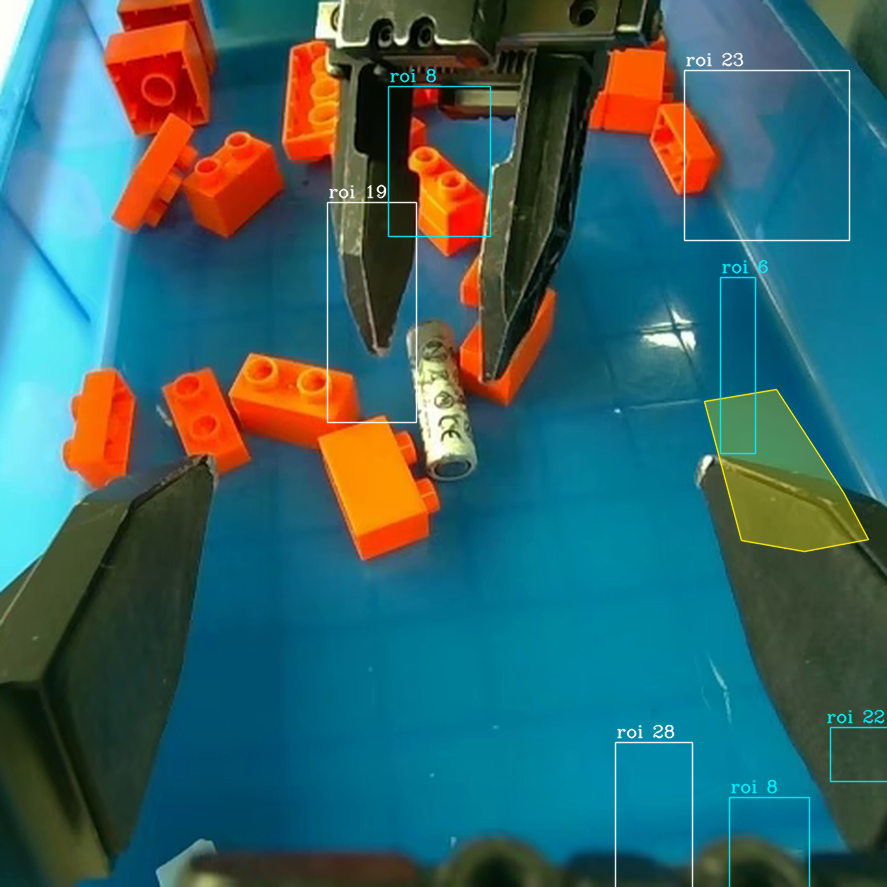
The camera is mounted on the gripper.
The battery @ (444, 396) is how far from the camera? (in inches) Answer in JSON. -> {"value_in": 7.8}
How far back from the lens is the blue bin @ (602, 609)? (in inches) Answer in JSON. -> {"value_in": 7.1}
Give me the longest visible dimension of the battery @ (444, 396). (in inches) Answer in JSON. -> {"value_in": 1.8}
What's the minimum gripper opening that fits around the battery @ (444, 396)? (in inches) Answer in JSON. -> {"value_in": 0.5}
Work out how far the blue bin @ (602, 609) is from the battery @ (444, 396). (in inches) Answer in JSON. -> {"value_in": 2.7}
